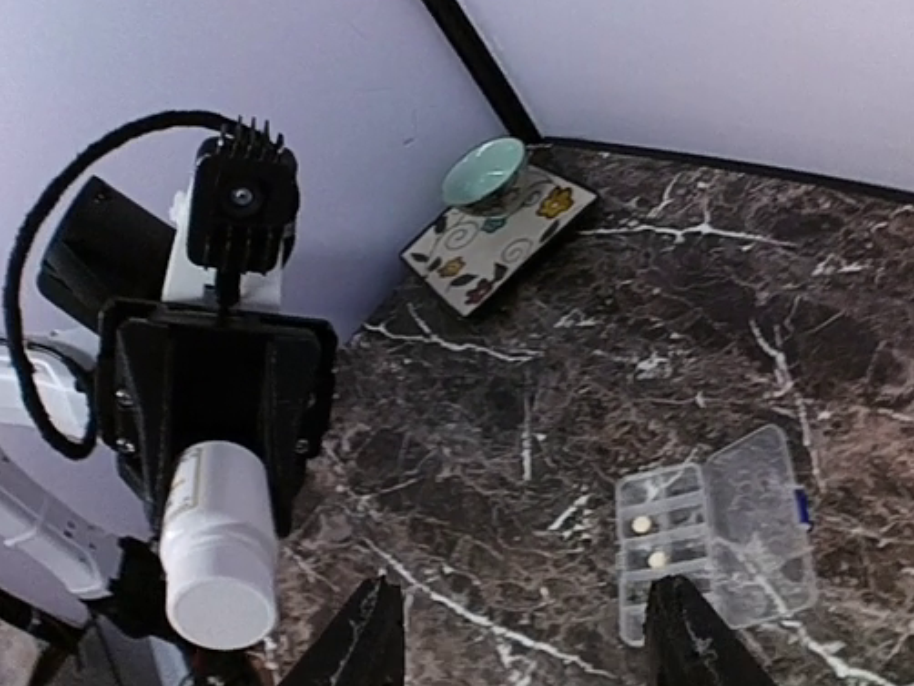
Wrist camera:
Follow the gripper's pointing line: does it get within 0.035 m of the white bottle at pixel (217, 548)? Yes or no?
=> No
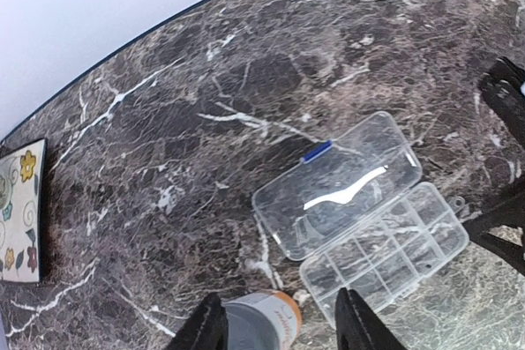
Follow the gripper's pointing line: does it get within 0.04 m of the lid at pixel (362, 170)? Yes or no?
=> No
